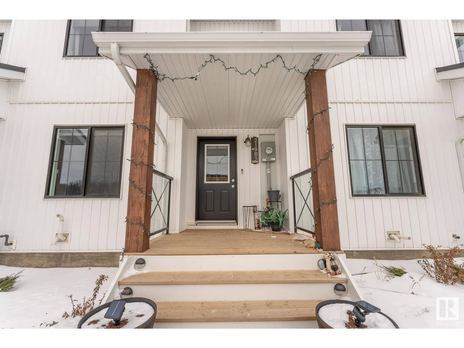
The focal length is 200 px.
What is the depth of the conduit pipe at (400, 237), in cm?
316.8
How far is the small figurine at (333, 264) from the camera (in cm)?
189.6
